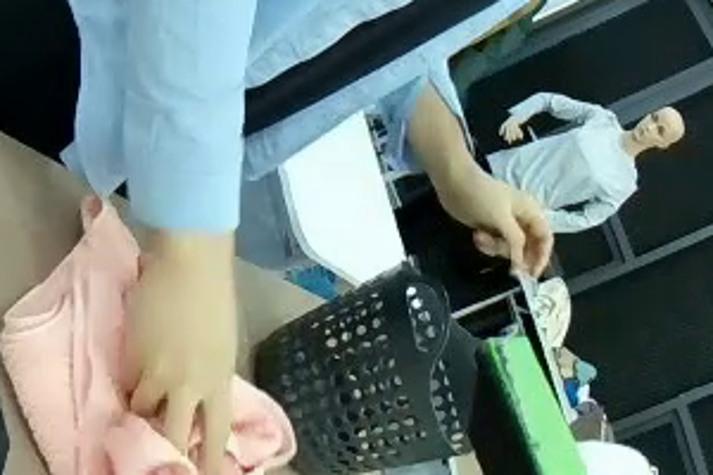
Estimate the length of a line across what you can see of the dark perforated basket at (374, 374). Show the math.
Real span ≈ 20.4 cm
Edges: (337, 298), (411, 463)
Span in pixels = √((411 − 337)² + (463 − 298)²) = 181 px
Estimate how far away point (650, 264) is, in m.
4.634
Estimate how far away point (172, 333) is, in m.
0.608
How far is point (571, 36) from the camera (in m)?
5.645
